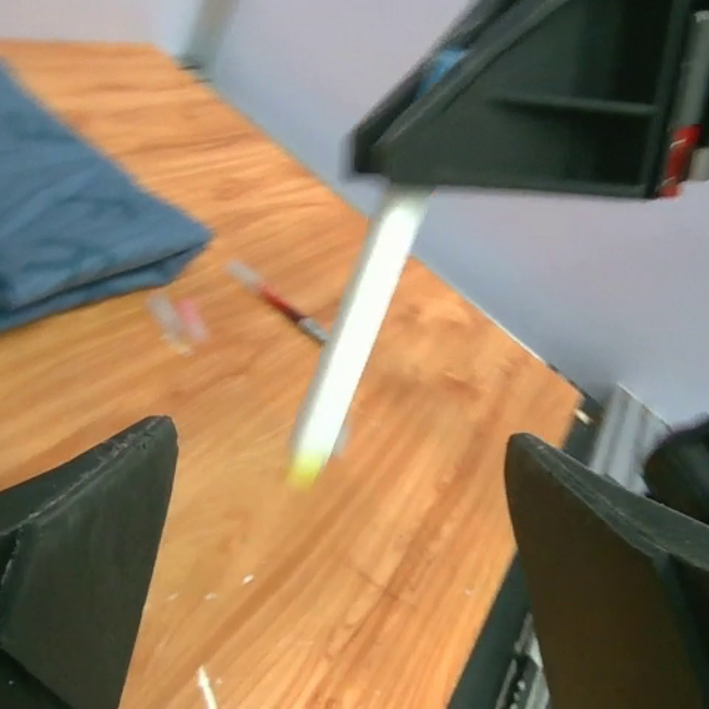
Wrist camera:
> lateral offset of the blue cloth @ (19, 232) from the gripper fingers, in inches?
left: 8.7
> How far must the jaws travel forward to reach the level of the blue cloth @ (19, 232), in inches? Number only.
9.9
